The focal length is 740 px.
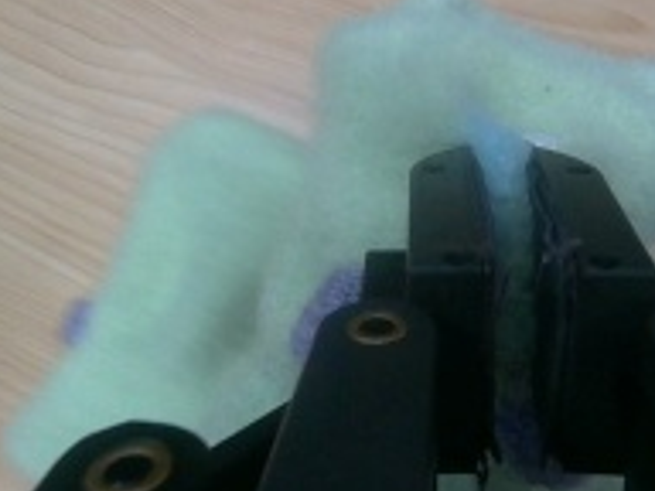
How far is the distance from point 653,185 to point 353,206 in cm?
4.6

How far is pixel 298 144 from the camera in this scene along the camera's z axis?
0.214m

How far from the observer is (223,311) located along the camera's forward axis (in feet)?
0.664

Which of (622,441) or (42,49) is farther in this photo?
(42,49)

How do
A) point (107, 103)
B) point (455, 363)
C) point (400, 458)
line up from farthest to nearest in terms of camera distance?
point (107, 103) > point (455, 363) > point (400, 458)

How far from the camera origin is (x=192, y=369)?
19.9cm

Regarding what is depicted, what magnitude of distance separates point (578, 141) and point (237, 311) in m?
0.124

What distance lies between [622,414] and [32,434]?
16.2 centimetres

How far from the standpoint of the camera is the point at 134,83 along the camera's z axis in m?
0.261

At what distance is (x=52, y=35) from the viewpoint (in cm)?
27.3

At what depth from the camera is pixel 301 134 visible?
24.5cm

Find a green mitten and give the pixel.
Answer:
(506,103)

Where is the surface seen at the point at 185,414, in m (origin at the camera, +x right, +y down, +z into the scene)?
(-0.034, 0.041, 0.194)

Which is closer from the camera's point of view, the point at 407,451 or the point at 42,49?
the point at 407,451

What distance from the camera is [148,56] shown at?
266 mm

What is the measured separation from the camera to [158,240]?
211 mm

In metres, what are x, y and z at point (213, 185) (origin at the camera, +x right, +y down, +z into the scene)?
(-0.031, -0.017, 0.210)

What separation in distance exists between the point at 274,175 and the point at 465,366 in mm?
138
